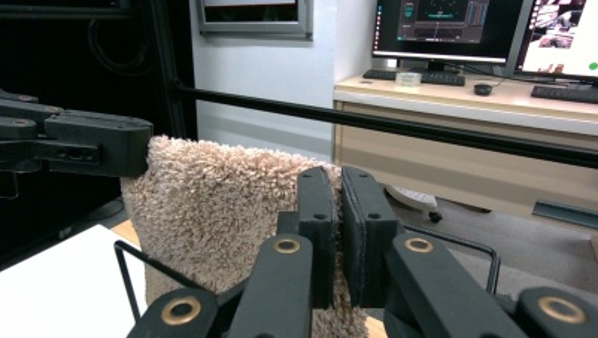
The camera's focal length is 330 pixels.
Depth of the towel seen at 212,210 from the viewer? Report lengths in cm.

15 cm

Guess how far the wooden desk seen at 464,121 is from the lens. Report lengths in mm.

1145 mm

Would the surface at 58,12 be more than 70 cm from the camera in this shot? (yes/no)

Yes

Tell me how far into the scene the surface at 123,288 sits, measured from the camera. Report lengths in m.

0.51 m

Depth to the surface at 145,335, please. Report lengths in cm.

5 cm

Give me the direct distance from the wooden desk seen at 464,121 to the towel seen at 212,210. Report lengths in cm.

119 cm

